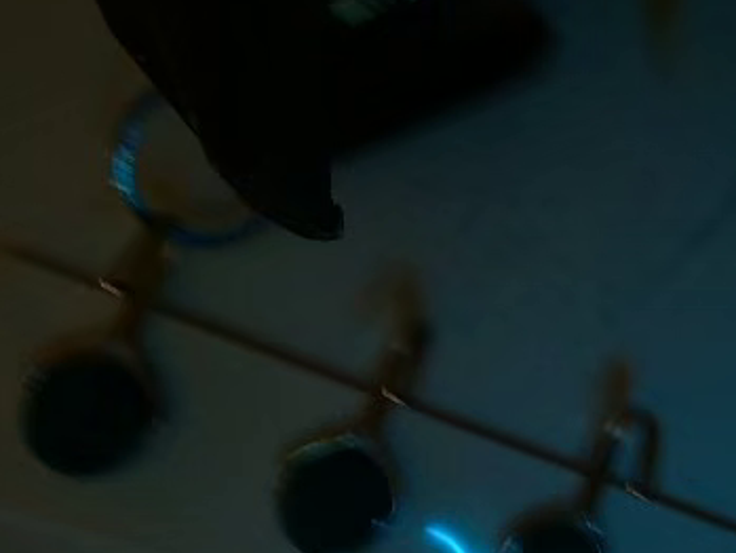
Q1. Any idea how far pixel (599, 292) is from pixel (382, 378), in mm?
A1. Best guess: 40 mm.

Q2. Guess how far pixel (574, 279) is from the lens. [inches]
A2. Close to 5.6 in.

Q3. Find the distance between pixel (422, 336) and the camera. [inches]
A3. It's roughly 5.5 in from the lens.

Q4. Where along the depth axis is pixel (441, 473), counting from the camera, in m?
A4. 0.139 m.

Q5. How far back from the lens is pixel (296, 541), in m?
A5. Roughly 0.136 m from the viewpoint.

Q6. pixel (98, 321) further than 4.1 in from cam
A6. Yes.

